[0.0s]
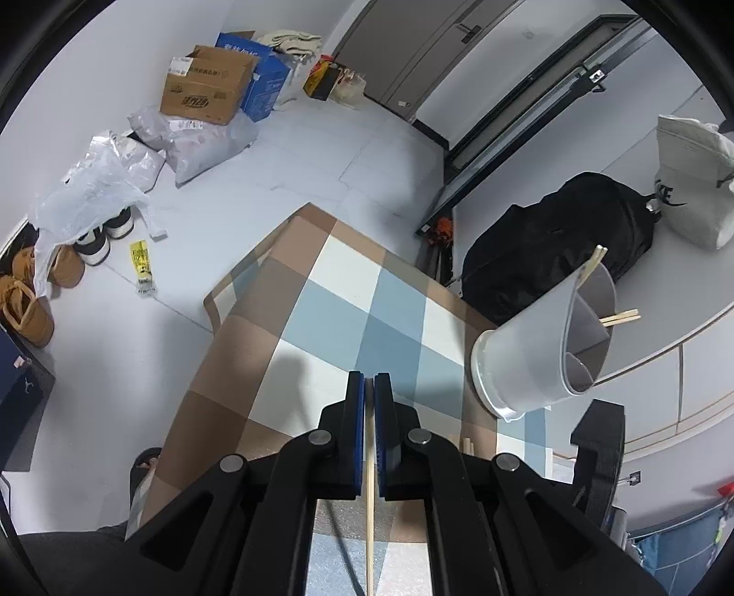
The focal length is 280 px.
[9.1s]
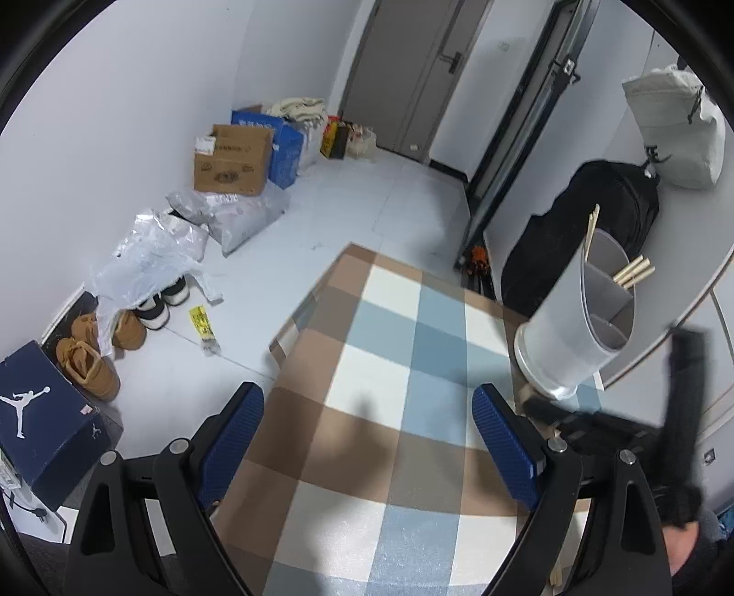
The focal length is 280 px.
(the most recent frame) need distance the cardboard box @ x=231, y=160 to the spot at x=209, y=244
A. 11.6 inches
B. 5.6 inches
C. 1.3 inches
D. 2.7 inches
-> A.
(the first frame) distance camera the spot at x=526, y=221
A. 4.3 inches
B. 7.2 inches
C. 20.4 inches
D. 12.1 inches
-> C.
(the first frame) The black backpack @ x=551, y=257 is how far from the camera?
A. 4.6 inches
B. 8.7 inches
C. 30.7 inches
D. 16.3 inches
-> D.
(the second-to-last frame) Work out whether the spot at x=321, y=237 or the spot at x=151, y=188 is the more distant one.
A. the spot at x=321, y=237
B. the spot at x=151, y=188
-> B.
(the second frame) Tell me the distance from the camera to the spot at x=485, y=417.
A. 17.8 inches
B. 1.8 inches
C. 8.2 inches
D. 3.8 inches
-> D.
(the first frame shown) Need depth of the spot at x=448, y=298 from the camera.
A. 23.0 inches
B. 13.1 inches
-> B.
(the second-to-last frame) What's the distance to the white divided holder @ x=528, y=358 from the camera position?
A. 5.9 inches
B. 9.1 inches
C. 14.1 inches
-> B.
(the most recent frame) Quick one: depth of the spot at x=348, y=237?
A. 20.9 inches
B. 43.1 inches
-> B.
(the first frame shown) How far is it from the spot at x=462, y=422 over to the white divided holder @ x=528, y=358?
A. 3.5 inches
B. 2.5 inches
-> A.
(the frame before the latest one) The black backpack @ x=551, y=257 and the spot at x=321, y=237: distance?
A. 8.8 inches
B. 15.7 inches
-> B.
